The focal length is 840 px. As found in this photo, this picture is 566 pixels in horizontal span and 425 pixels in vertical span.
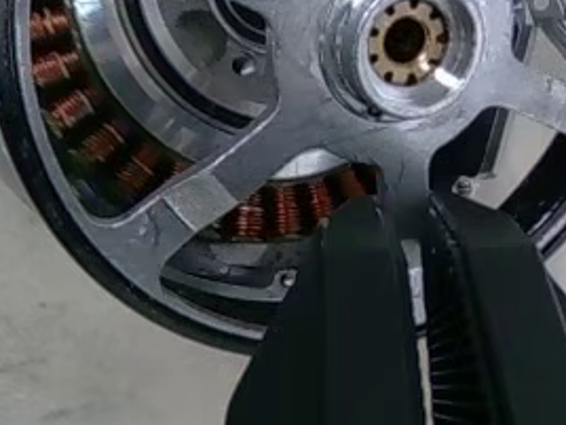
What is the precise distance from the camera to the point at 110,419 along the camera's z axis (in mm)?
137

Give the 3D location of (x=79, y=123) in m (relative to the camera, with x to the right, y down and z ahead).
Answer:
(-0.027, -0.012, 0.113)

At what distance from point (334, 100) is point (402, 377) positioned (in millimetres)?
35

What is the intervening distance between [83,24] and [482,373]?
0.073m

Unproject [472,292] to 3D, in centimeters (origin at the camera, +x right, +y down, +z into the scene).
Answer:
(1.7, 0.7, 7.4)

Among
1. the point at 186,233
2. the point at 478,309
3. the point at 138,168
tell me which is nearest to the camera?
the point at 478,309

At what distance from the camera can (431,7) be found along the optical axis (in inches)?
3.48

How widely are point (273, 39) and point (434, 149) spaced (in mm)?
22

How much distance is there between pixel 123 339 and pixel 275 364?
0.072 m

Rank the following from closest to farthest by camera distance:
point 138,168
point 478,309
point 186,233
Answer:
point 478,309, point 186,233, point 138,168

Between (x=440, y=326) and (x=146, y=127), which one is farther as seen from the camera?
(x=146, y=127)

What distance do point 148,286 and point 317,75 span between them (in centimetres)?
3.0

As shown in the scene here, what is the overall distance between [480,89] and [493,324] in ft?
0.107

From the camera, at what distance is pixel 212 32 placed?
11.8cm

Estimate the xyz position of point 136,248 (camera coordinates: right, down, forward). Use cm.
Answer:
(-1.6, 0.4, 9.4)

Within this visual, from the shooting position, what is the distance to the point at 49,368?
134mm

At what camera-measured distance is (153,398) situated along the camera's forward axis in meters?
0.140

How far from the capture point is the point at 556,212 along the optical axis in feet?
0.370

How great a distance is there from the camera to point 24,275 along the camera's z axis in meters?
0.132

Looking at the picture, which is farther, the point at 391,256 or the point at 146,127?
the point at 146,127

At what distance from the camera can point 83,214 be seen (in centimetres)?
9.1

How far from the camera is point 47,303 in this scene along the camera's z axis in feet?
0.438
